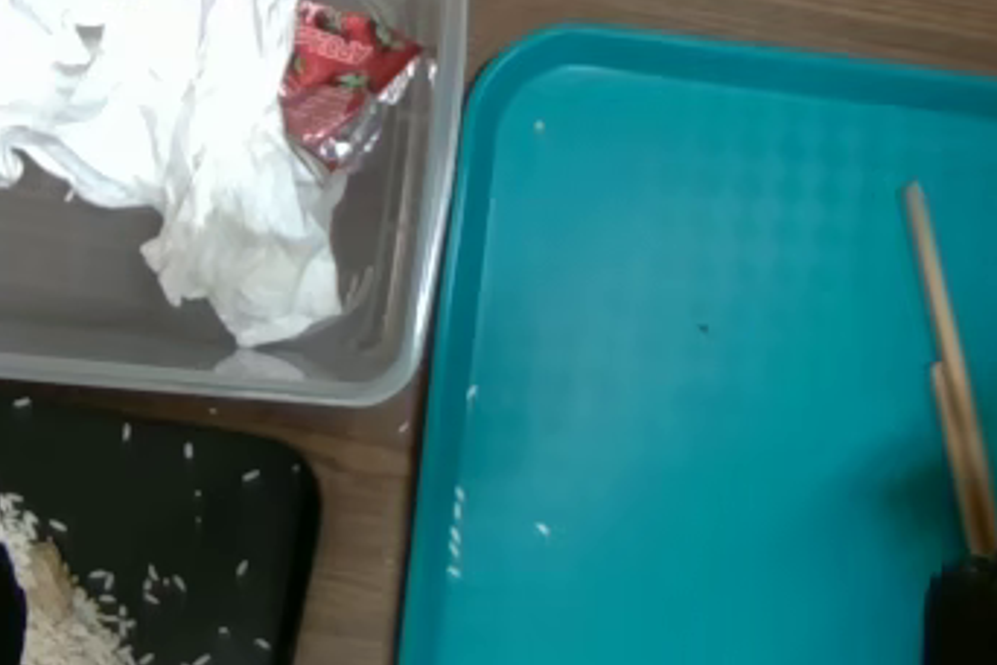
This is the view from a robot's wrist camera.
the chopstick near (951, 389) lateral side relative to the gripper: Right.
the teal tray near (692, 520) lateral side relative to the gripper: Right.
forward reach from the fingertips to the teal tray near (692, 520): 9.2 inches.
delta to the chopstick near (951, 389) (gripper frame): Right: 8.0 inches, down: 6.1 inches, forward: 10.6 inches.
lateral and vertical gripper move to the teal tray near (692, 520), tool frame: Right: 3.5 inches, down: 7.8 inches.
